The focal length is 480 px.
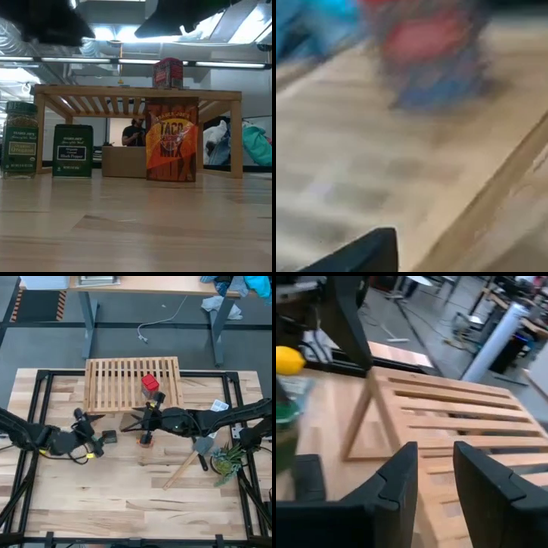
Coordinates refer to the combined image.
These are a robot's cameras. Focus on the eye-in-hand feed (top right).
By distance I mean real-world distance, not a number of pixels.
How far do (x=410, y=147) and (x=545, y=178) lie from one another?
10.81 inches

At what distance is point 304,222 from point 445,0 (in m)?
0.14

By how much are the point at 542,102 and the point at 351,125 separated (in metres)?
0.13

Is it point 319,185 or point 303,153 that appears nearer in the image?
point 319,185

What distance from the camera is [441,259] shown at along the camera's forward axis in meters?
0.21

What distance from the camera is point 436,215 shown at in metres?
0.22

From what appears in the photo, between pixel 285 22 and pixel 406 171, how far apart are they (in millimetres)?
1208

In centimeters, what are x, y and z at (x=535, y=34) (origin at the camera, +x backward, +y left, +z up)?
(-39.5, -10.4, 8.5)

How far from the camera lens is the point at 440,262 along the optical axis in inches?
8.15

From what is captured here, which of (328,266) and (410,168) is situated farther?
(410,168)

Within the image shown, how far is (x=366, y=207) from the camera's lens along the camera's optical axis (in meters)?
0.24

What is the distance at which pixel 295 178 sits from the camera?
28.9 centimetres

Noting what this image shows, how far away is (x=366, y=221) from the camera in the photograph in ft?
0.77

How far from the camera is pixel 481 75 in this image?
303 mm

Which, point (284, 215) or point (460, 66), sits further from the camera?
point (460, 66)

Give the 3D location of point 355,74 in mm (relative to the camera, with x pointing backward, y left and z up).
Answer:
(-432, 47, 53)

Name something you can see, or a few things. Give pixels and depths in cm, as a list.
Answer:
- red jar (423,25): 28.3 cm
- shelf (344,181): 27.1 cm

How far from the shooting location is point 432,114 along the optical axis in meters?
0.31
